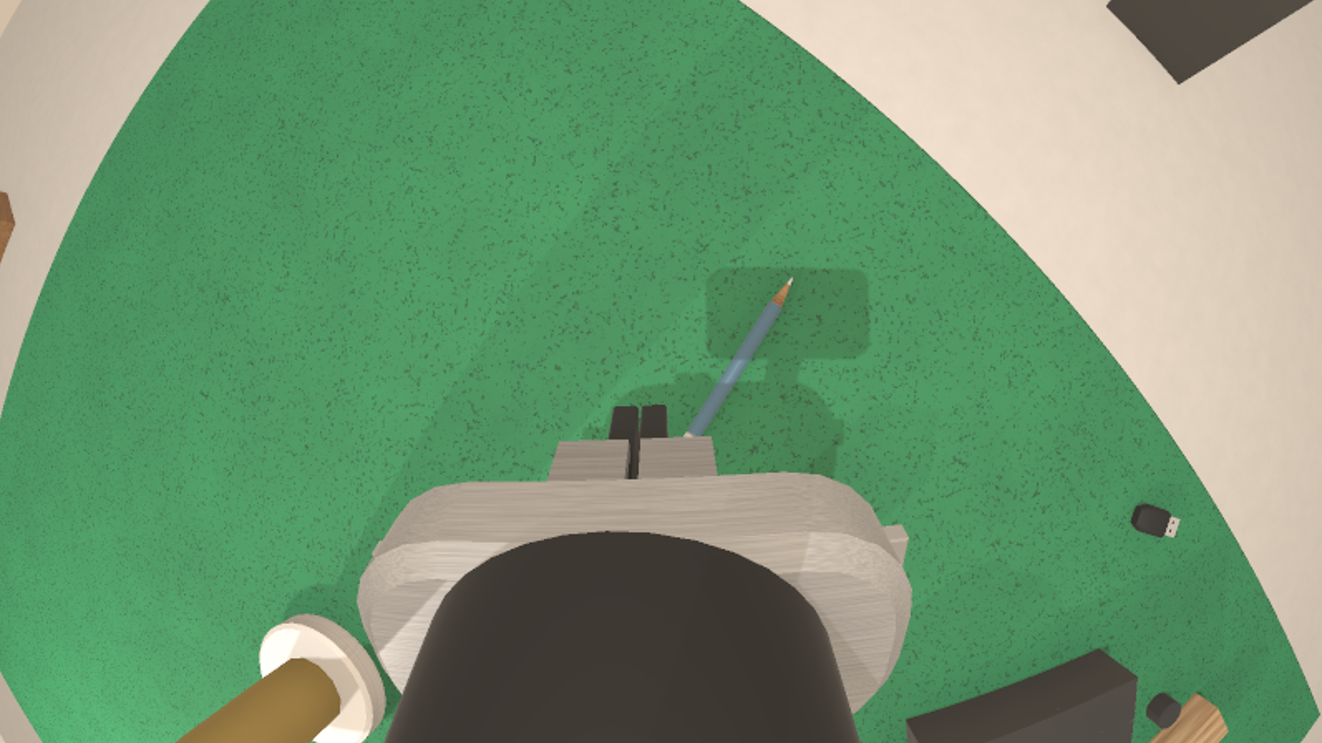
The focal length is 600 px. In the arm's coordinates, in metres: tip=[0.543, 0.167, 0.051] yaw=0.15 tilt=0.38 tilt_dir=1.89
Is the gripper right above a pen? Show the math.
Pen: pixel (738, 364)
Spot straight below the gripper: (669, 413)
Gap right in the picture ≈ 0.035 m
Gap up in the picture ≈ 0.023 m
Picture right, in the arm's axes = (cos(yaw), sin(yaw)) = (cos(0.15), sin(0.15)) = (0.989, 0.149)
Picture up, in the arm's axes = (-sin(yaw), cos(yaw)) = (-0.149, 0.989)
Move = gap right * picture right + gap up * picture up = 0.035 * (0.989, 0.149) + 0.023 * (-0.149, 0.989) = (0.031, 0.028) m
Target = tip + move = (0.543, 0.167) + (0.031, 0.028) = (0.574, 0.195) m
Distance to move = sqrt(0.031^2 + 0.028^2) = 0.042 m
Lined up (within 0.02 m)? 0.042 >= 0.02, so no
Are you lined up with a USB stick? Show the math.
USB stick: pixel (1153, 521)
Spot straight below the gripper: (669, 413)
Gap right in the picture ≈ 0.281 m
Gap up in the picture ≈ -0.077 m
Picture right, in the arm's axes = (cos(yaw), sin(yaw)) = (cos(0.15), sin(0.15)) = (0.989, 0.149)
Picture up, in the arm's axes = (-sin(yaw), cos(yaw)) = (-0.149, 0.989)
Move = gap right * picture right + gap up * picture up = 0.281 * (0.989, 0.149) + (-0.077) * (-0.149, 0.989) = (0.289, -0.034) m
Target = tip + move = (0.543, 0.167) + (0.289, -0.034) = (0.832, 0.133) m
Distance to move = sqrt(0.289^2 + (-0.034)^2) = 0.291 m
Lined up (within 0.02 m)? 0.291 >= 0.02, so no
